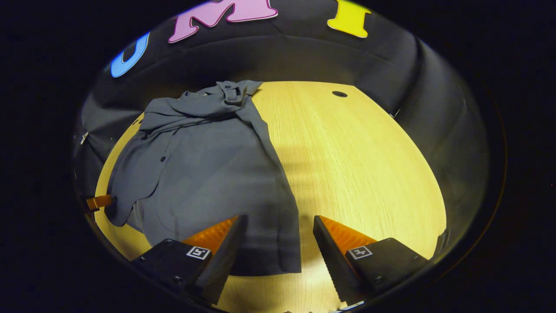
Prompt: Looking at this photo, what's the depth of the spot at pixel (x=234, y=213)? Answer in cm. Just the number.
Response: 15.5

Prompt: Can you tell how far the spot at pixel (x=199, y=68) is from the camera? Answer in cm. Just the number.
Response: 33.8

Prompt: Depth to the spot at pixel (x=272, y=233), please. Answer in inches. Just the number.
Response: 5.5

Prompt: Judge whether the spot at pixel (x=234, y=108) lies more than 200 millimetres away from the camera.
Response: Yes.

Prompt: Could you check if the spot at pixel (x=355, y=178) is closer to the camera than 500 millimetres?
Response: Yes.

